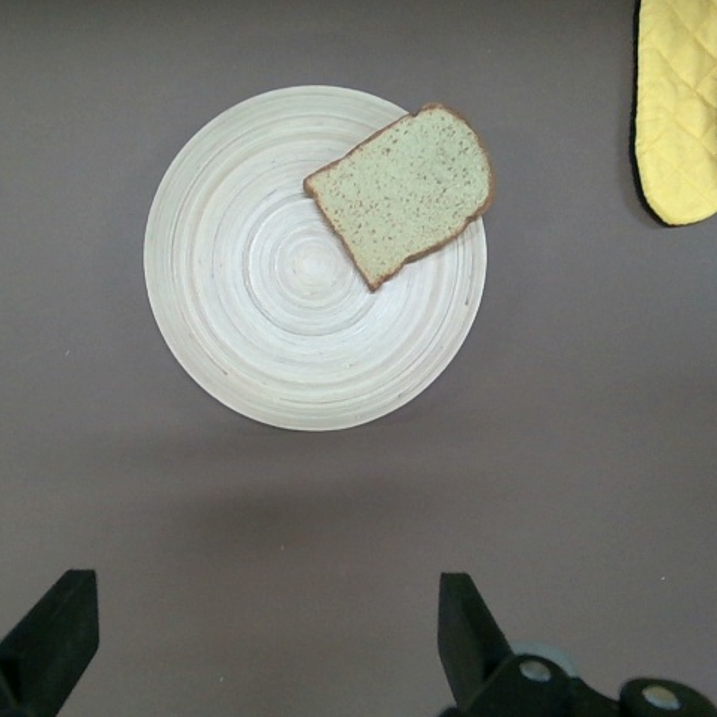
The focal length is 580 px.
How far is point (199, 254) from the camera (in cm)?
52.4
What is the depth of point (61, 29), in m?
0.523
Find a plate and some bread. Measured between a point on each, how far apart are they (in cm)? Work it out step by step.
Plate: at (275, 299), depth ≈ 54.0 cm
Bread: at (401, 193), depth ≈ 49.7 cm
Offset in the image plane ≈ 14.0 cm
Depth offset = 54.0 − 49.7 = 4.3 cm
Total distance = √(offset in the image plane² + depth offset²) = √(14.0² + 4.3²) = 14.6 cm
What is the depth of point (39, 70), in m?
0.525
